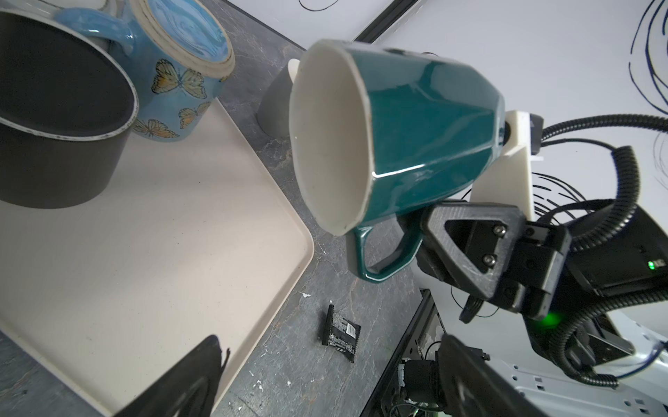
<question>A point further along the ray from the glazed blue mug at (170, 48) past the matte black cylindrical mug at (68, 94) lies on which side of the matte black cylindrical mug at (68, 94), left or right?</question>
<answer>Left.</answer>
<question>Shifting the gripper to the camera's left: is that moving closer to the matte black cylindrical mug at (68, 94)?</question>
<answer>Yes.</answer>
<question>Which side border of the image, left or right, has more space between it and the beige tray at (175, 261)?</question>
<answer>Right.</answer>
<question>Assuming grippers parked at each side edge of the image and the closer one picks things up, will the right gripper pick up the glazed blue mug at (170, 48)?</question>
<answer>No.</answer>
